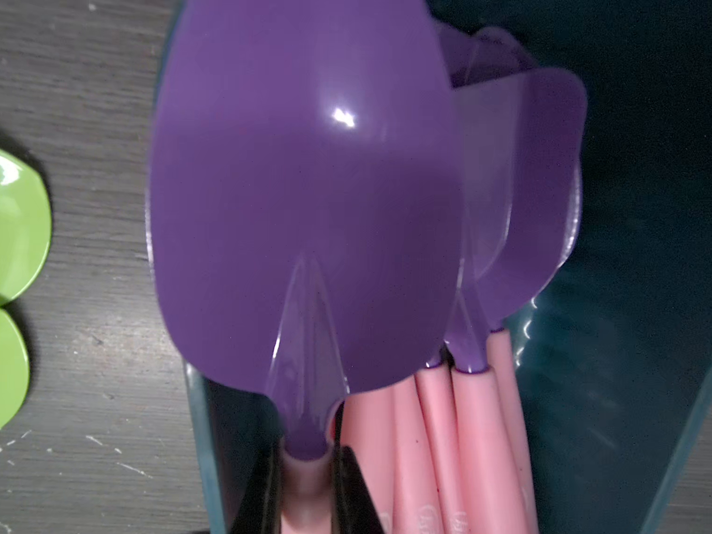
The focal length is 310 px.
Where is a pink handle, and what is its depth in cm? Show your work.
Location: (499, 529)
Edge pixels: (461, 471), (514, 461)
Span in the image = √((514 − 461)² + (471 − 461)²) = 54 px
True span ≈ 2.2 cm
Distance = focal length × true span ÷ span in the image = 310 × 2.2 ÷ 54 = 12.6 cm
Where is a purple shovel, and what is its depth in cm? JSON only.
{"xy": [305, 238], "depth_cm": 7.0}
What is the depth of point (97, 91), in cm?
12.4
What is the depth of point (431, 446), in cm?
14.5
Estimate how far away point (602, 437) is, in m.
0.13
